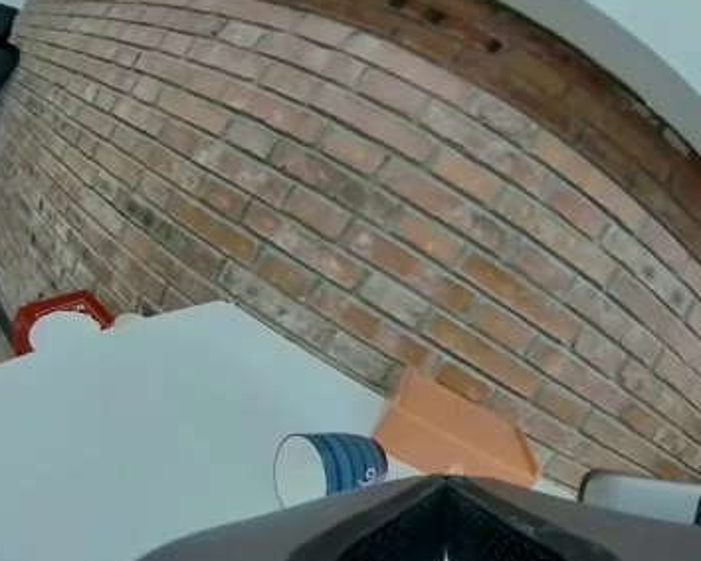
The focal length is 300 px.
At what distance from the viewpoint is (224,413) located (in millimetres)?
314

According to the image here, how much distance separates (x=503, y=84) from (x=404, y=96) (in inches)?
6.38

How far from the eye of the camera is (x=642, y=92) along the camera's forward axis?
0.975 ft

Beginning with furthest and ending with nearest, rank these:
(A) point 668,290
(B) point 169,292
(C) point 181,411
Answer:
(B) point 169,292 → (A) point 668,290 → (C) point 181,411

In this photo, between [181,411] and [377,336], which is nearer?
[181,411]

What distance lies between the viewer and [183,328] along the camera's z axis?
1.391 ft

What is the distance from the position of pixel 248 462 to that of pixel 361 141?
469 mm

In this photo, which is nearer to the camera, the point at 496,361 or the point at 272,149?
the point at 496,361

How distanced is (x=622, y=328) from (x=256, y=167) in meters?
0.700

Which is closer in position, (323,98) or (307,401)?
(307,401)

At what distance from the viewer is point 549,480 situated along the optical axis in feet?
1.344

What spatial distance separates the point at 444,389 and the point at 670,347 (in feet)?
1.460

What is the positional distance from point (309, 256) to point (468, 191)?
10.87 inches

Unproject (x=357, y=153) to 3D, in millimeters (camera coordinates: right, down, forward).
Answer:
(5, -206, 486)

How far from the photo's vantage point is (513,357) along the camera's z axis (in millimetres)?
427

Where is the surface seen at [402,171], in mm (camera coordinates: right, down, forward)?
(77, -174, 467)

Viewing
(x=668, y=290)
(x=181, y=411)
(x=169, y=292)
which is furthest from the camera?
(x=169, y=292)

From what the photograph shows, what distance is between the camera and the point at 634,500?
0.206 feet

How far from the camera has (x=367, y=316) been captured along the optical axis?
0.494m

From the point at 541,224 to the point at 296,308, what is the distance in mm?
430

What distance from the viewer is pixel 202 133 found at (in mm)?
568

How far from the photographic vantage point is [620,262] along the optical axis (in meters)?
0.369

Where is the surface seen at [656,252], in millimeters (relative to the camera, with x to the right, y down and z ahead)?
(509, -74, 346)
